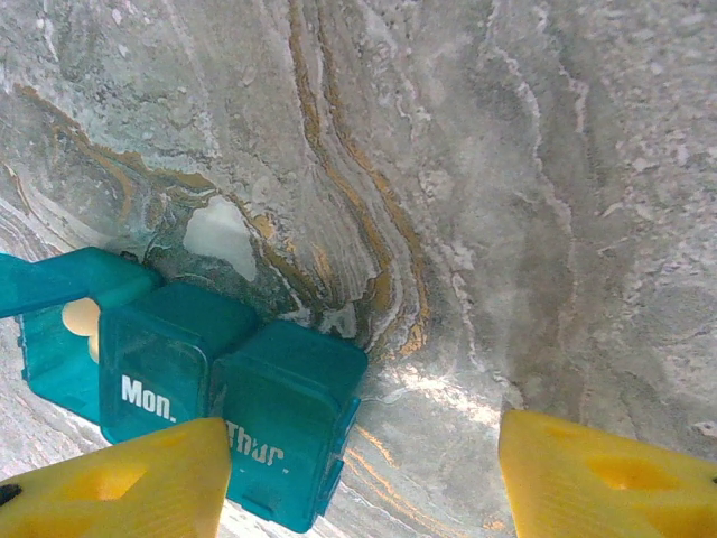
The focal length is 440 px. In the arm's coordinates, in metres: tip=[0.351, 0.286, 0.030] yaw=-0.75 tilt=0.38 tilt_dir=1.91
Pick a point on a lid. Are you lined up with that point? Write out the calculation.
Lid: pixel (34, 286)
Where the gripper would land: (383, 400)
Error right in the picture ≈ -0.075 m
Error up in the picture ≈ 0.030 m
Picture right, in the arm's axes = (cos(yaw), sin(yaw)) = (cos(-0.75), sin(-0.75)) = (0.732, -0.682)
Picture up, in the arm's axes = (-sin(yaw), cos(yaw)) = (0.682, 0.732)
Move = error right × picture right + error up × picture up = -0.075 × (0.732, -0.682) + 0.030 × (0.682, 0.732) = (-0.034, 0.073) m
Target = tip + move = (0.351, 0.286) + (-0.034, 0.073) = (0.317, 0.359) m
Distance to move = √((-0.034)² + 0.073²) = 0.081 m
Lined up (within 0.02 m)? 0.081 ≥ 0.02, so no
